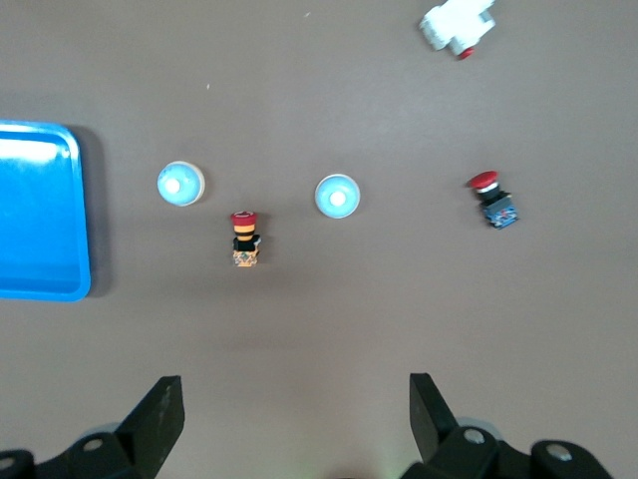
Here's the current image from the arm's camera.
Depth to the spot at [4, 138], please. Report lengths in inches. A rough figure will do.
around 22 in

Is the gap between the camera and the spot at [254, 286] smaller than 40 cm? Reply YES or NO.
NO

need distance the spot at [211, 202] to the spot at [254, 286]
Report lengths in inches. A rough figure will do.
around 6 in

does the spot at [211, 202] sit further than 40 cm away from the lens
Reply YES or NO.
YES

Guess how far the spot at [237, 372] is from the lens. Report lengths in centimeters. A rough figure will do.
around 64 cm

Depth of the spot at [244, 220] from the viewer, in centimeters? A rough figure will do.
around 55 cm

